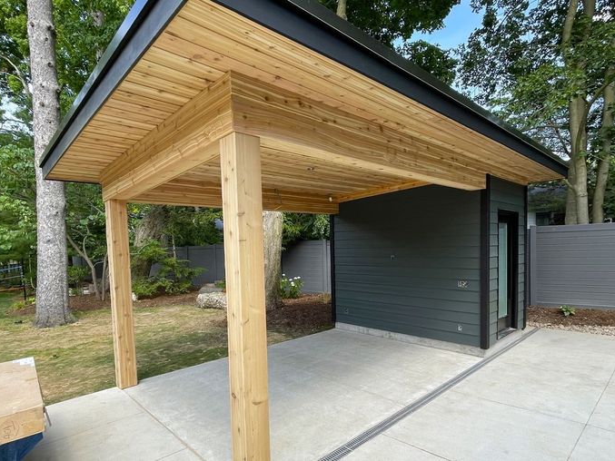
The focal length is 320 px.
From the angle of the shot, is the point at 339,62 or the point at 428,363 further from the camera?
the point at 428,363

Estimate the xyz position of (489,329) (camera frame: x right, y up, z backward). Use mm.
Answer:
(2210, -1207, -3887)

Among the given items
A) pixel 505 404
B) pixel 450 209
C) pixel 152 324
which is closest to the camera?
pixel 505 404

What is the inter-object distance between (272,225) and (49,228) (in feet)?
14.5

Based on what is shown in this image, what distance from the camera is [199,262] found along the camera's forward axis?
11.6 meters

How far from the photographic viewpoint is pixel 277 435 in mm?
2394

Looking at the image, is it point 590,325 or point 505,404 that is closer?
point 505,404

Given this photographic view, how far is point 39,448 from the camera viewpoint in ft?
7.80

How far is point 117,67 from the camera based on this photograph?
1.60m

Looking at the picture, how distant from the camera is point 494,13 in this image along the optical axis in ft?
25.3

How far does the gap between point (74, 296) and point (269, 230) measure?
699cm

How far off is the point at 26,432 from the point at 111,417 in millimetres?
1159

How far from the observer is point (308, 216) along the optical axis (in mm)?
10242

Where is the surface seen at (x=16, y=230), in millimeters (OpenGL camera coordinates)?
(-6550, -7, -7328)

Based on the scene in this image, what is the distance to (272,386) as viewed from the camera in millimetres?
3256

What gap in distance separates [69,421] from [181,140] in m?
2.56

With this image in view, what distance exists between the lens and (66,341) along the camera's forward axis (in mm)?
5277

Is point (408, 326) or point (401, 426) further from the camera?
point (408, 326)

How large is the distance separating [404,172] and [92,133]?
2463 mm

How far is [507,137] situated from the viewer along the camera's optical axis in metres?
3.00

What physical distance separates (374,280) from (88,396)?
378 cm

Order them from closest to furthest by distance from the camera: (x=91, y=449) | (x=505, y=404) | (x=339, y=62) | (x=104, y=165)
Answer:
(x=339, y=62), (x=91, y=449), (x=505, y=404), (x=104, y=165)

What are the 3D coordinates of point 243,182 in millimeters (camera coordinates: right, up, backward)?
(-317, 239, -1613)
